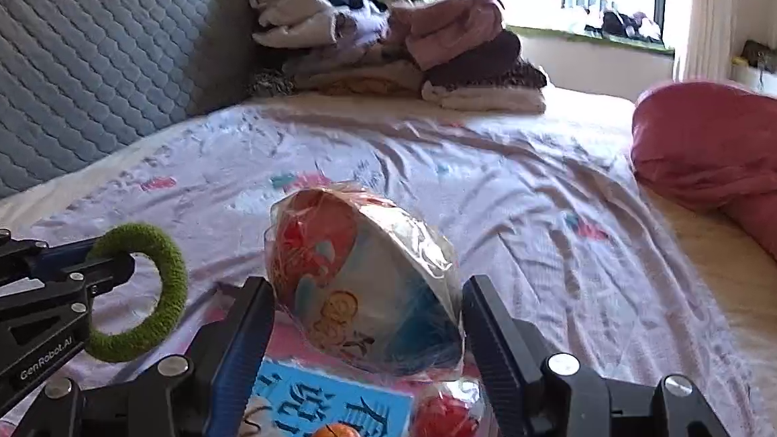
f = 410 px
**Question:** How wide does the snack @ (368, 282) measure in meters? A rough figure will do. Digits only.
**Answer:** 0.05

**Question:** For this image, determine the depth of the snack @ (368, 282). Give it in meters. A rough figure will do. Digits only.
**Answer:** 0.10

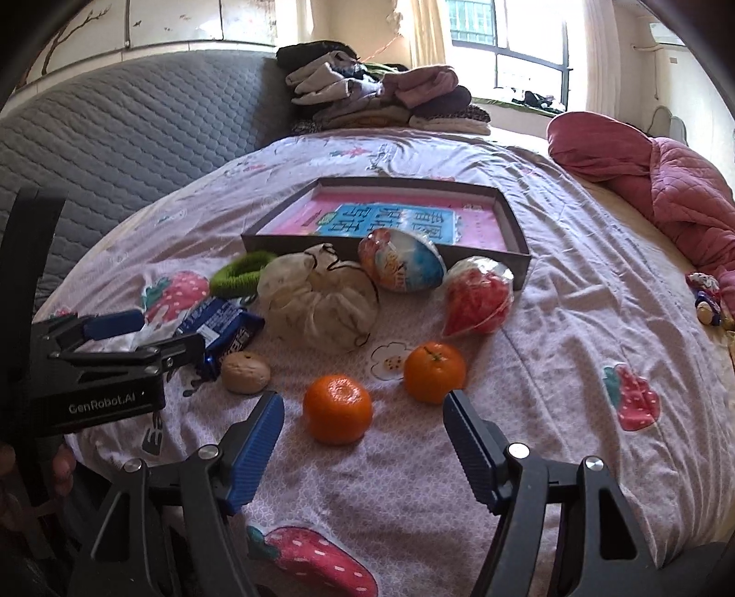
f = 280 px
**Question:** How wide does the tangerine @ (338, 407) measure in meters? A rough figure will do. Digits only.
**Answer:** 0.04

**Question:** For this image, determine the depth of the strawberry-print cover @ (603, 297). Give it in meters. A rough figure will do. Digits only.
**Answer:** 0.21

